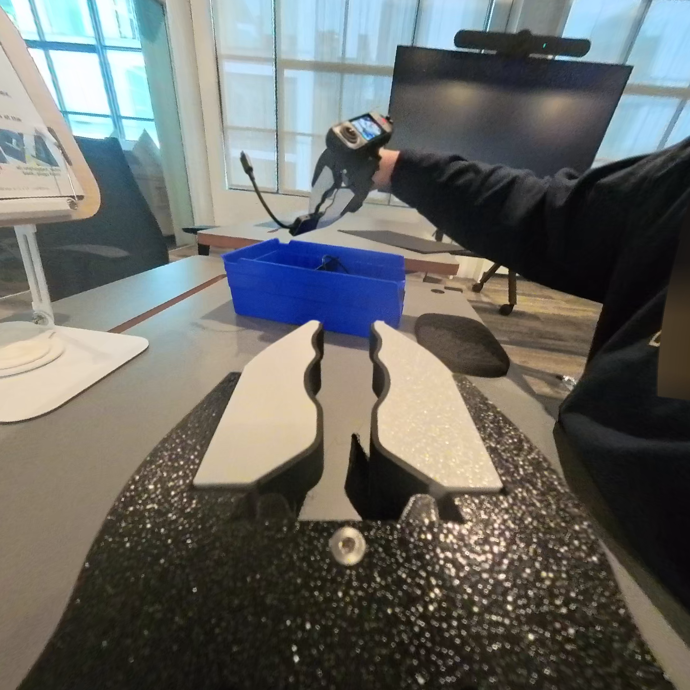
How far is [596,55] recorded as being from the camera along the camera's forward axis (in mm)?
2937

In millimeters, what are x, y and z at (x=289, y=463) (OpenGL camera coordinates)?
(-13, -27, -67)

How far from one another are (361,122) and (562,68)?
112.35 inches

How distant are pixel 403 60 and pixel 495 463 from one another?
3034 mm

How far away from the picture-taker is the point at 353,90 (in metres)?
3.37

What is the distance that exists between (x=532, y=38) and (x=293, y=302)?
2.83 meters

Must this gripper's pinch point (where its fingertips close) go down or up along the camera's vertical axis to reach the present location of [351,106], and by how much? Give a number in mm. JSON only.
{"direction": "up", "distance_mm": 2827}

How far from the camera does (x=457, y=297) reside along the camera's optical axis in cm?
71.5

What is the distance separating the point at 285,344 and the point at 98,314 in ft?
1.68

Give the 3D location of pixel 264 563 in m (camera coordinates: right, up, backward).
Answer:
(-0.013, -0.036, -0.047)

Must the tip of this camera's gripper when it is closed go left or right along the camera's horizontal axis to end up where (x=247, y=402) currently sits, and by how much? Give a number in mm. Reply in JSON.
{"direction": "left", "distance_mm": 29}

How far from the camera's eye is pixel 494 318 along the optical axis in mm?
2636

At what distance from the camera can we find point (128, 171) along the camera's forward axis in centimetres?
113.4

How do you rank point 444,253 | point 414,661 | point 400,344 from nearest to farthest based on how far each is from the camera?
point 414,661 < point 400,344 < point 444,253

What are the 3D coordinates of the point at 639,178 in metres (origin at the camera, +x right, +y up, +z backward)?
(0.327, 0.185, -0.321)

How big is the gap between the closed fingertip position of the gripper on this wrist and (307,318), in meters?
0.34

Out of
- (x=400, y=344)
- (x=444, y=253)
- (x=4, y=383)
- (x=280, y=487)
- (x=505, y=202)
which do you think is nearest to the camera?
(x=280, y=487)

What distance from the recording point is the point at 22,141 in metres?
0.32

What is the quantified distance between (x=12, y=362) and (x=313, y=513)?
1.226 feet

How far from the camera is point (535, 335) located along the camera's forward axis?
2.37 metres

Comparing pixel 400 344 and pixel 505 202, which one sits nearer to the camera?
pixel 400 344

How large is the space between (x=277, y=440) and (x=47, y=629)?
0.645 ft

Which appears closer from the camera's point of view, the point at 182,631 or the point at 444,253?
the point at 182,631

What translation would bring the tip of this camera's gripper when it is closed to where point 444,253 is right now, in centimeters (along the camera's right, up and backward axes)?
(31.2, 27.7, -76.4)

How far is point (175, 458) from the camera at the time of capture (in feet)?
0.22

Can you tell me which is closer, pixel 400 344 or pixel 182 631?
pixel 182 631

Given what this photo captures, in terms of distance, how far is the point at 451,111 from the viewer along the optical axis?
226.7cm
